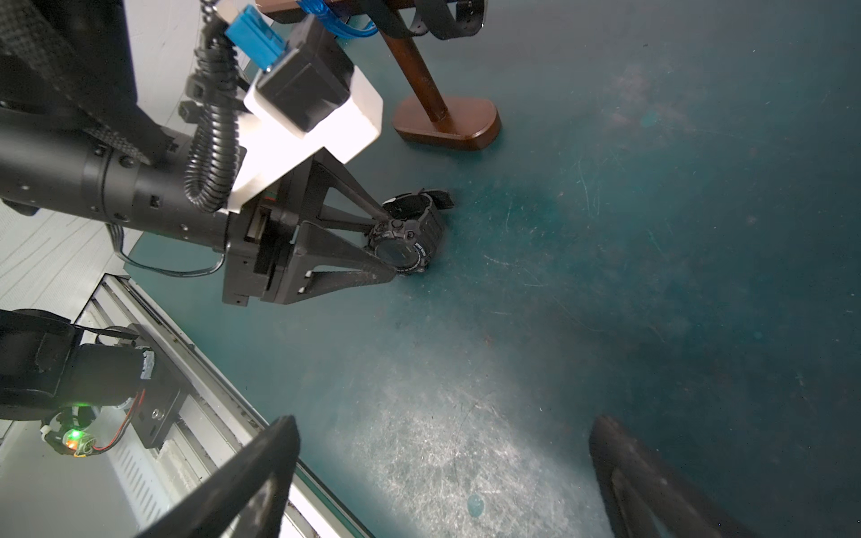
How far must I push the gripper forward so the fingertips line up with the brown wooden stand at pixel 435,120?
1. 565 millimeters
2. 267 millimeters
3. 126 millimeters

2.

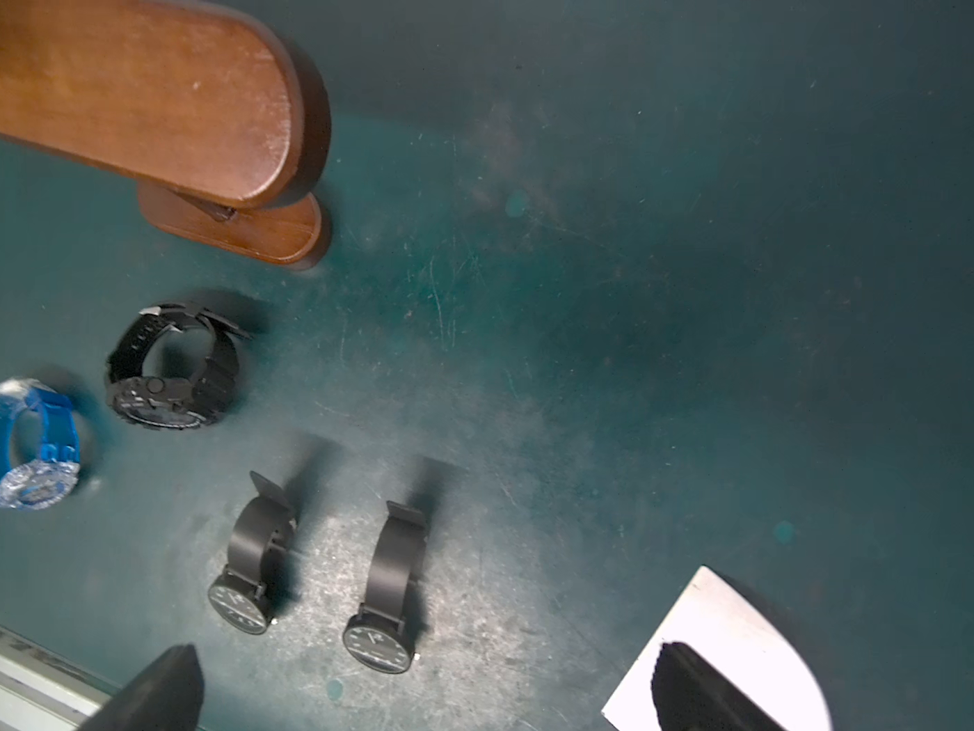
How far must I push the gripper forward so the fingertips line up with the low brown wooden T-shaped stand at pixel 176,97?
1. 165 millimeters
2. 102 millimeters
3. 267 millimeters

2.

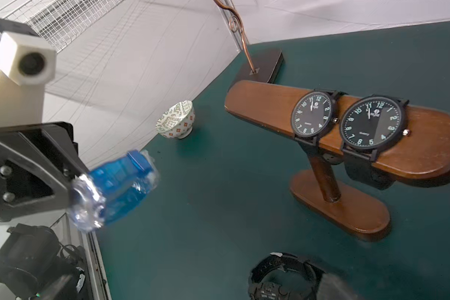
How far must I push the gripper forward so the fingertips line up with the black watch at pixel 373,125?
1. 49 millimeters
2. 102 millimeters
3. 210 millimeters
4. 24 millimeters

2.

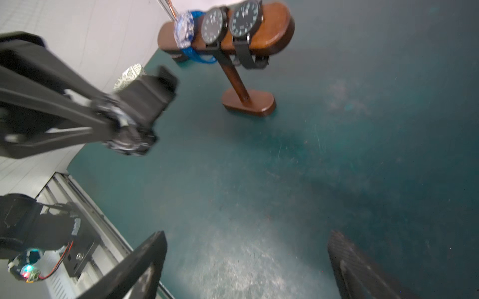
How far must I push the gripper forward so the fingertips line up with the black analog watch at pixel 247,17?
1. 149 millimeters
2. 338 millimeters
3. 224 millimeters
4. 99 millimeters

1.

